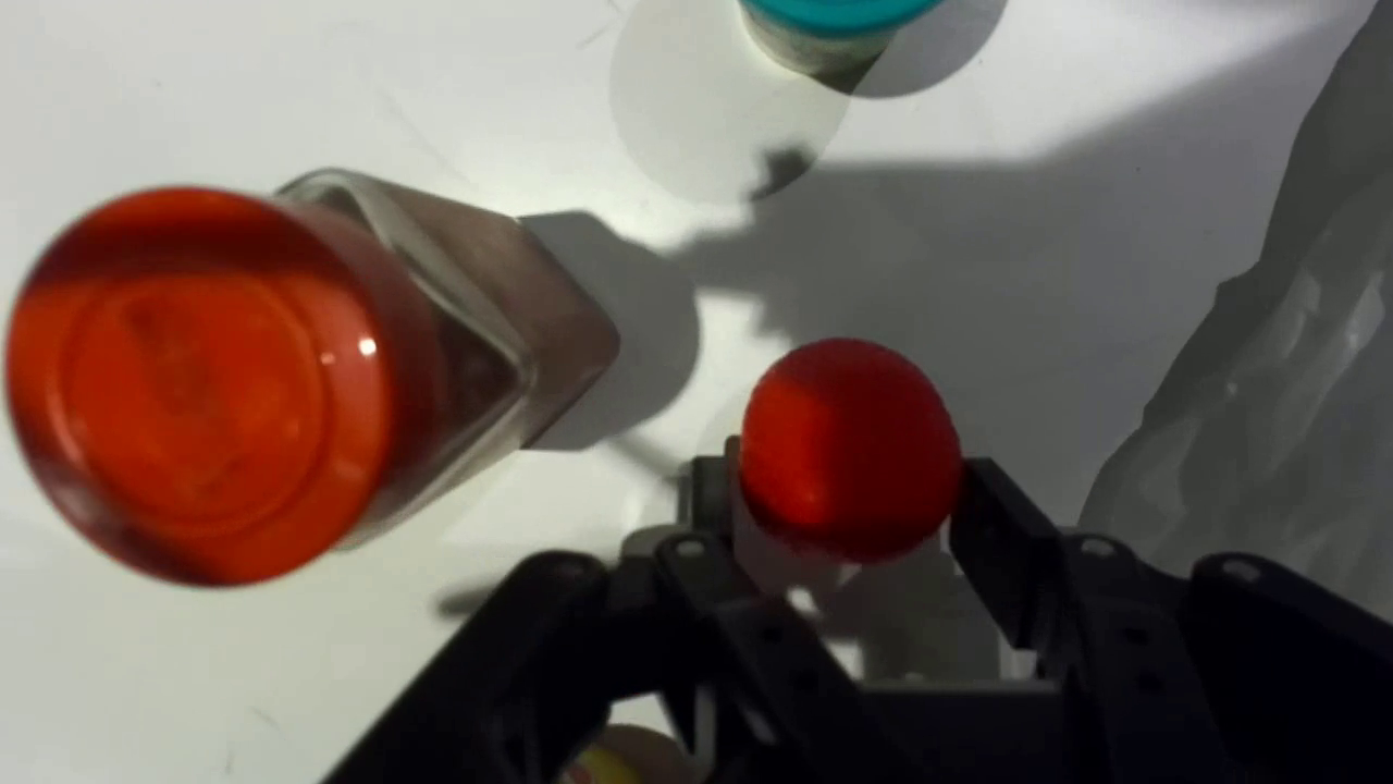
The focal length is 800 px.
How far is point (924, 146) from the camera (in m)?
0.17
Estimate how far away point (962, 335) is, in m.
0.18
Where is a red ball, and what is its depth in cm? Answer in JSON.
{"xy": [852, 446], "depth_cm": 14.1}
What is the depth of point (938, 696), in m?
0.10
